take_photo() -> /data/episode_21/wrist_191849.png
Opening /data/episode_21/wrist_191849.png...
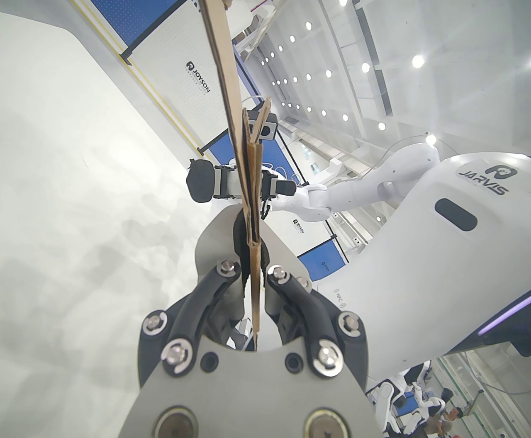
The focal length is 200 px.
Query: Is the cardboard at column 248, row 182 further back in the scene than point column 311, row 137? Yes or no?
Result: no
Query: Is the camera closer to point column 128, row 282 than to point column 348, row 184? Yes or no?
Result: yes
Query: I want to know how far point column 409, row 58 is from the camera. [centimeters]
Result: 350
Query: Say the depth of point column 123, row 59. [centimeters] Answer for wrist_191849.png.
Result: 231
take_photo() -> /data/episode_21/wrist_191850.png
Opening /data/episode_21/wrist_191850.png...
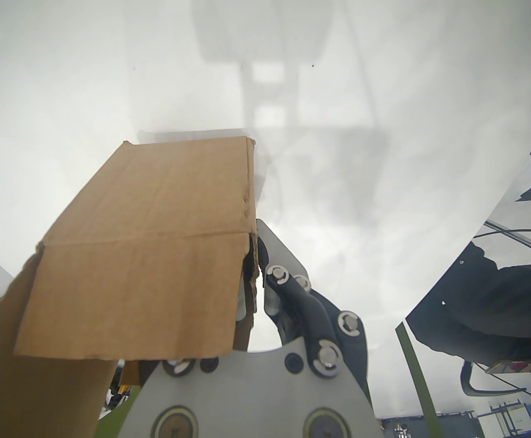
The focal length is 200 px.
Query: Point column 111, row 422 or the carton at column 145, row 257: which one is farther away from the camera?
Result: point column 111, row 422
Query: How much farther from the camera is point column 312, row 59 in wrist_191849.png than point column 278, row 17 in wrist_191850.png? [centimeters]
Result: 544
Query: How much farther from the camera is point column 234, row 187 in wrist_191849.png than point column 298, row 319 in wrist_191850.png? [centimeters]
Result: 21
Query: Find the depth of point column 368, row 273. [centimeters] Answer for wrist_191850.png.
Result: 22
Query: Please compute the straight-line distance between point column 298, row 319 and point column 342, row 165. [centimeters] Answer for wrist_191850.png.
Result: 11
